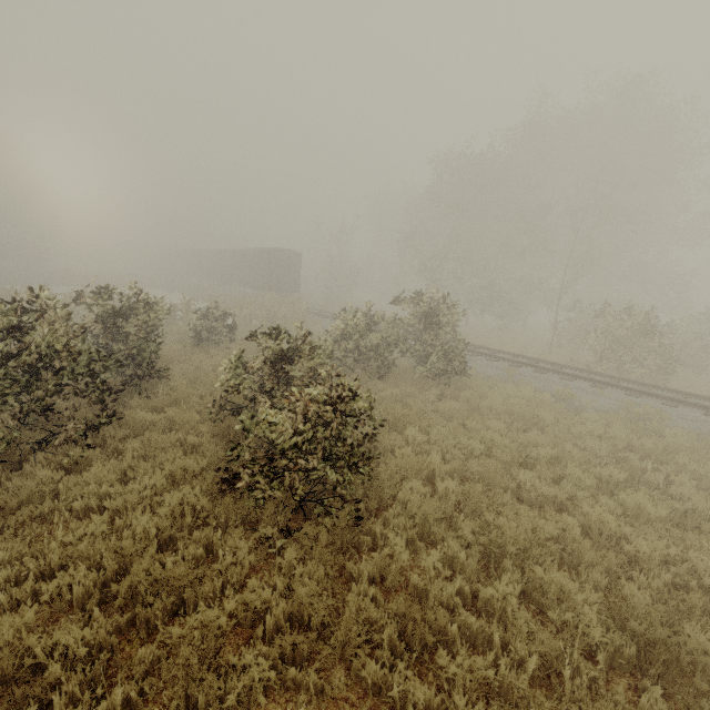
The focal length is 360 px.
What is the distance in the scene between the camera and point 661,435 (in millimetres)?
9992

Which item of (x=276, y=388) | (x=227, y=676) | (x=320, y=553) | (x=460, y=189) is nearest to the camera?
(x=227, y=676)

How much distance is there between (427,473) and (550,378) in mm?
9016

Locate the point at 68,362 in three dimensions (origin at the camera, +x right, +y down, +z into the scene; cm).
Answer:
(-523, 13, 648)

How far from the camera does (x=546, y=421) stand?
976 centimetres

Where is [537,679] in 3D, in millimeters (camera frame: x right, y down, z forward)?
(1871, 3326, 3639)

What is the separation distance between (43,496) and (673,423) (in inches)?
587

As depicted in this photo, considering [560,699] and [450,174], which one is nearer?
[560,699]

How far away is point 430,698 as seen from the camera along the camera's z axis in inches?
127

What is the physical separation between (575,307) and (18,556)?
24723 millimetres

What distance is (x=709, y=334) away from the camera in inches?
755

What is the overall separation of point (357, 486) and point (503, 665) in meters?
2.96

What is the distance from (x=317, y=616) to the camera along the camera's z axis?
396 centimetres

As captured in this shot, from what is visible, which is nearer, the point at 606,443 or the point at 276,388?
the point at 276,388

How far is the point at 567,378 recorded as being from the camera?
1349cm

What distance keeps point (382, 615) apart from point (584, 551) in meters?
3.27

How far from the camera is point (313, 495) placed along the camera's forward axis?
19.6ft

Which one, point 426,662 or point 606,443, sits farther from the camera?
point 606,443

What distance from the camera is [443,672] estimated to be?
340 centimetres

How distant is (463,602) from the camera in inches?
177

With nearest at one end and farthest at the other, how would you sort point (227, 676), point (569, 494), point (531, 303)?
point (227, 676), point (569, 494), point (531, 303)

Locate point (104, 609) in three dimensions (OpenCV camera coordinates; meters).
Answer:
(-2.83, 2.88, 4.01)
